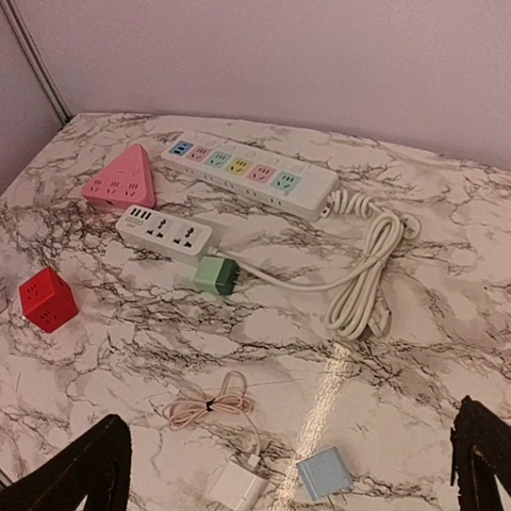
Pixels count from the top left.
- Which appears later when sweeping across the photo from left to right, the plug seen at column 238, row 489 or the red cube socket seen at column 47, row 297?
- the plug
- Does nudging the red cube socket seen at column 47, row 297 on its right side, as the camera sees it, move it closer or farther, relative to the plug seen at column 238, row 489?
- farther
